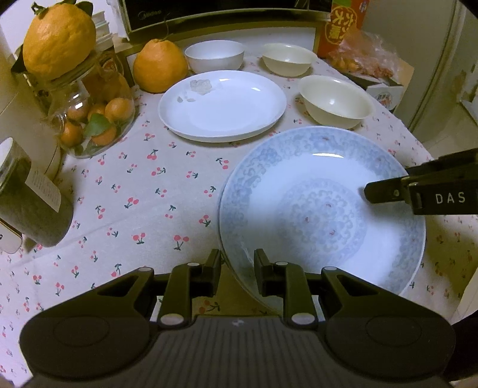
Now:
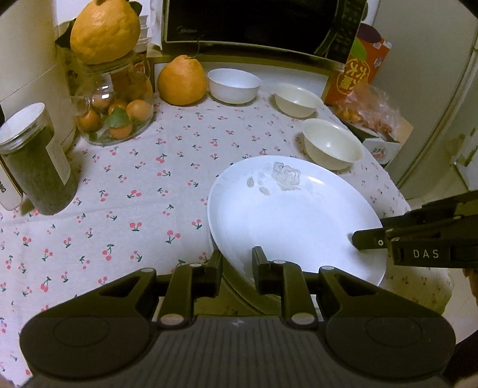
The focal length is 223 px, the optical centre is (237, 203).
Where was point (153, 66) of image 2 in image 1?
[125, 59]
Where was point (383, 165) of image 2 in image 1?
[392, 111]
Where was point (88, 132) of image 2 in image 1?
[73, 146]
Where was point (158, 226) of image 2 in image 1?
[163, 233]
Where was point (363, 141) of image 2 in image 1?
[366, 89]
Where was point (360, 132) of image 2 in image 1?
[361, 80]
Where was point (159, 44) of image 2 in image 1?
[125, 35]
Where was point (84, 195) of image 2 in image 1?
[81, 217]
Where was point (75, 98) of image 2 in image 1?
[48, 118]
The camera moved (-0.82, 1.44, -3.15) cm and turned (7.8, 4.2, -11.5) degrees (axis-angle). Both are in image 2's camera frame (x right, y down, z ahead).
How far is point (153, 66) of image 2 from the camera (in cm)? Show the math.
Same point in image 1: (125, 59)
Lens distortion: too large to triangulate
Depth ≈ 38.2 cm
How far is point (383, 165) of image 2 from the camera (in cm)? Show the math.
Same point in image 1: (392, 111)
Lens distortion: too large to triangulate
Depth ≈ 75.1 cm
